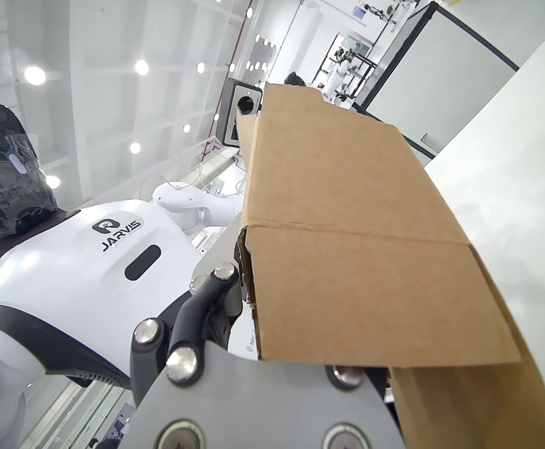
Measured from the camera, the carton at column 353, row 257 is 7.4 centimetres away.
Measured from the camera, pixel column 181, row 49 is 413.1 centimetres away.
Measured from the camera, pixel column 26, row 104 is 241.5 centimetres away.
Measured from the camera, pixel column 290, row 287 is 6.6 centimetres away.
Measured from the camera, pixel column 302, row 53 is 577.0 centimetres away.
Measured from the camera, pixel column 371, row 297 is 6.8 centimetres away.
